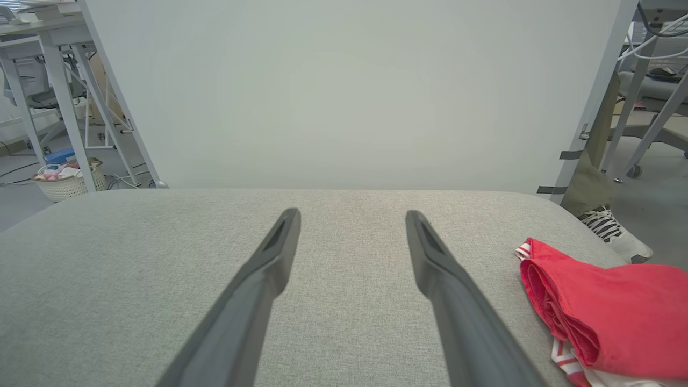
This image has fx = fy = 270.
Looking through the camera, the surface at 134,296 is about 12.2 inches away.
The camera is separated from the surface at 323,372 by 9.3 inches.
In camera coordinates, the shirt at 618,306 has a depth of 9.4 inches.
